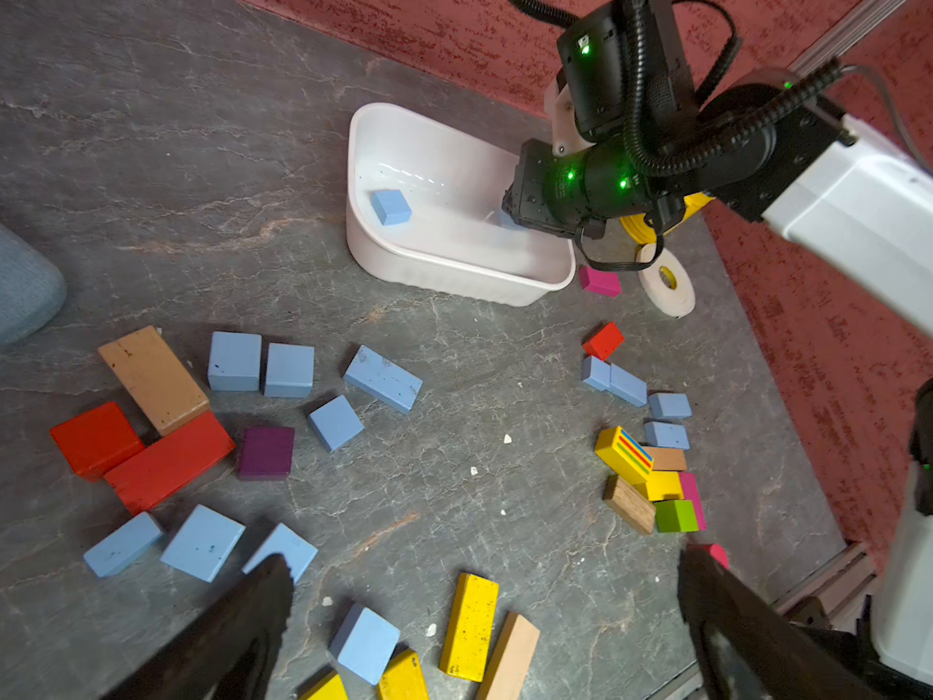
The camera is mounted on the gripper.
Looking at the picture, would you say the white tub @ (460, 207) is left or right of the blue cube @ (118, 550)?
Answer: right
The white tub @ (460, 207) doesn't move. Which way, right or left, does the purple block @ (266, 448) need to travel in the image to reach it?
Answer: right
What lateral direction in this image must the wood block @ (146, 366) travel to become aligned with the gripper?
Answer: right
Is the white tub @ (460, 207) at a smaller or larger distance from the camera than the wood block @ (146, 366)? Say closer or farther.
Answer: farther
